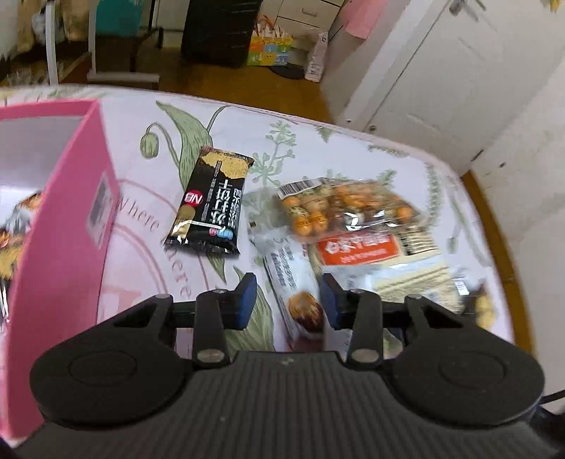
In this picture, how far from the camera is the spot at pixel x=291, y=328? Approximately 19.3 centimeters.
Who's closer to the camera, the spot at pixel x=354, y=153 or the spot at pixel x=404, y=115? The spot at pixel x=354, y=153.
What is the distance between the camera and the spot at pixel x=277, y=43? Approximately 132.5 centimeters.
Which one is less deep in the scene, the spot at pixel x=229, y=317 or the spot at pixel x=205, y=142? The spot at pixel x=229, y=317.
